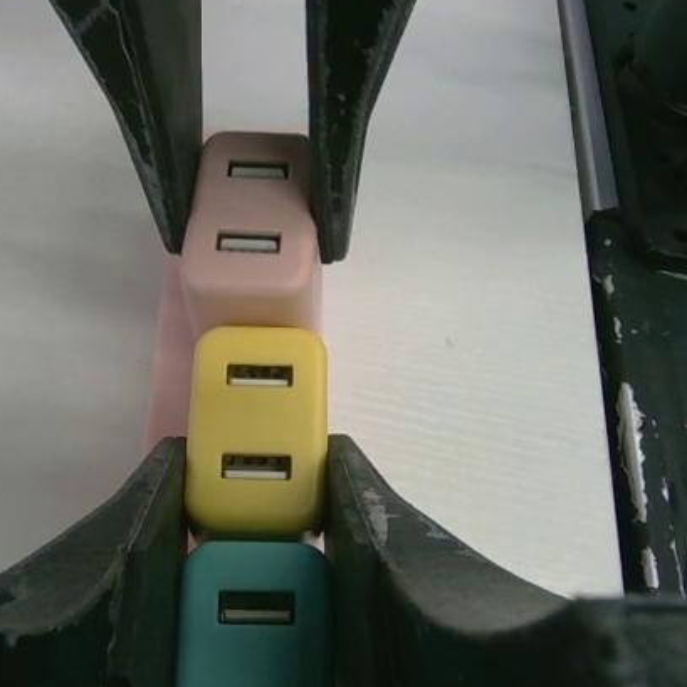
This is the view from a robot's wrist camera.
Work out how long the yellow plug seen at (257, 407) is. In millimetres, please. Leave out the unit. 39
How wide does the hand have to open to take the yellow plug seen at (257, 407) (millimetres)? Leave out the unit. 25
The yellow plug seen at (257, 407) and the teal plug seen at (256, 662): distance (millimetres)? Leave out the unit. 43
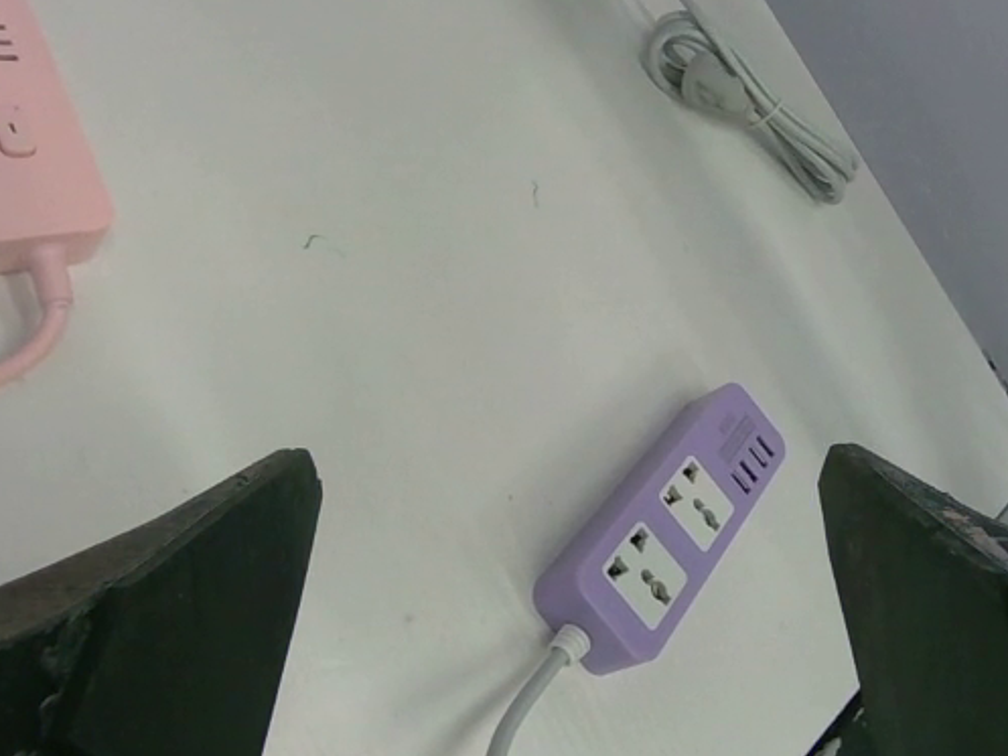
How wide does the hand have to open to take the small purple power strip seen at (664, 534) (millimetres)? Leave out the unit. 55
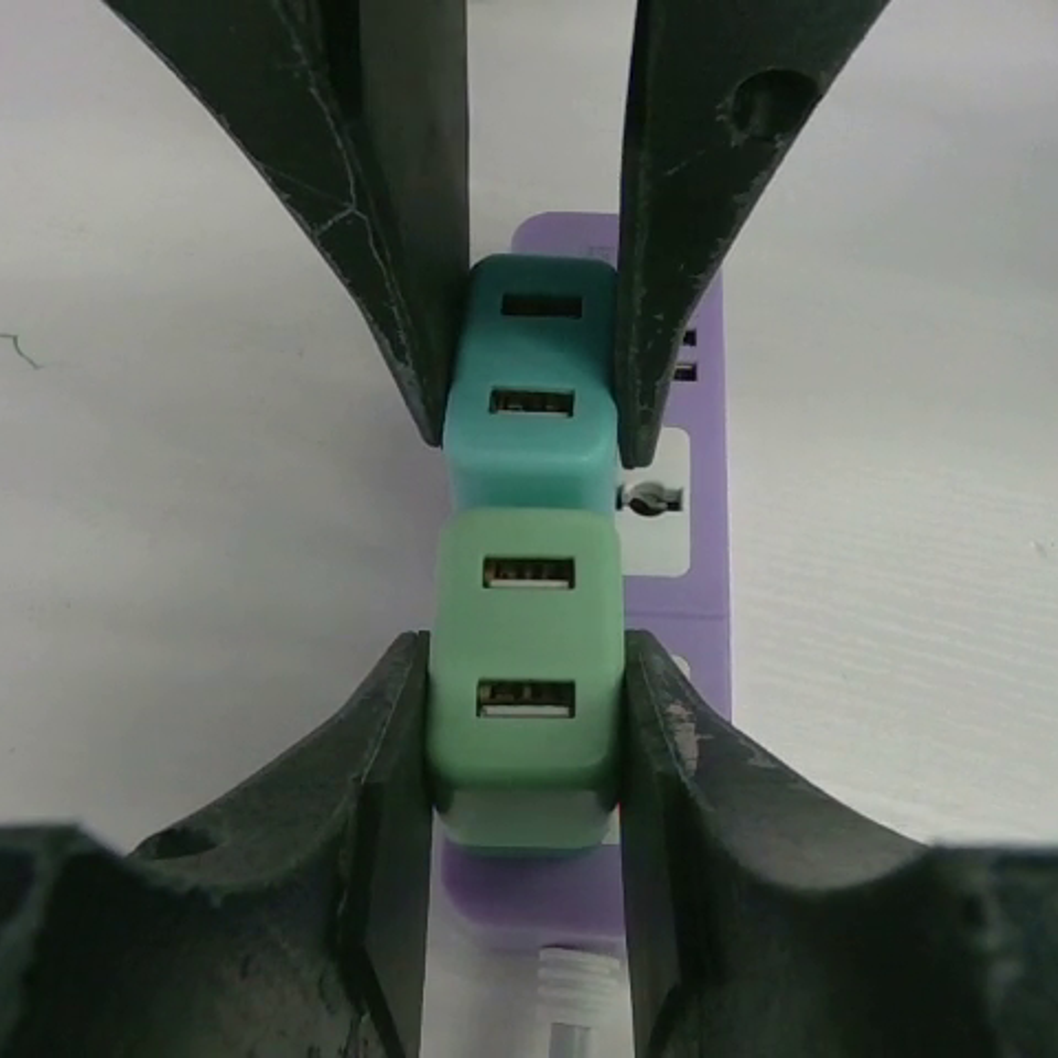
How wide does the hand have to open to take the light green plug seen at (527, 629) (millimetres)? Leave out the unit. 24
